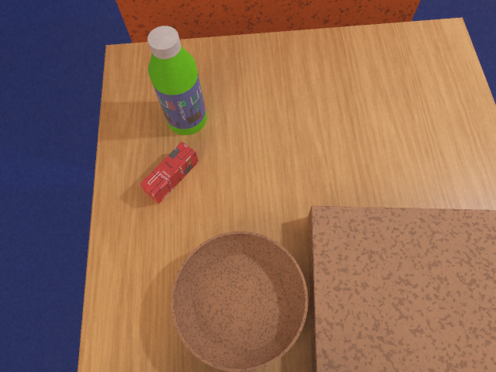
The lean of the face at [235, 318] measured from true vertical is 90°.
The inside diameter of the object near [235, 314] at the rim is 12.8 centimeters.
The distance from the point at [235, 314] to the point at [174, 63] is 26.1 centimeters.
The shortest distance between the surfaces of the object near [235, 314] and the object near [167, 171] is 8.1 centimeters.
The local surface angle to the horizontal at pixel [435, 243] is 0°.
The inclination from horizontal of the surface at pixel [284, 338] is 58°.
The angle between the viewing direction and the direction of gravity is 24°.
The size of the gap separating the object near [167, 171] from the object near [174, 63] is 2.4 centimeters.
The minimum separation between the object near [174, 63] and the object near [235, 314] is 14.8 centimeters.
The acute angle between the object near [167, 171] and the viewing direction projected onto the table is 43°.
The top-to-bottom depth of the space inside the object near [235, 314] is 2.7 centimeters.
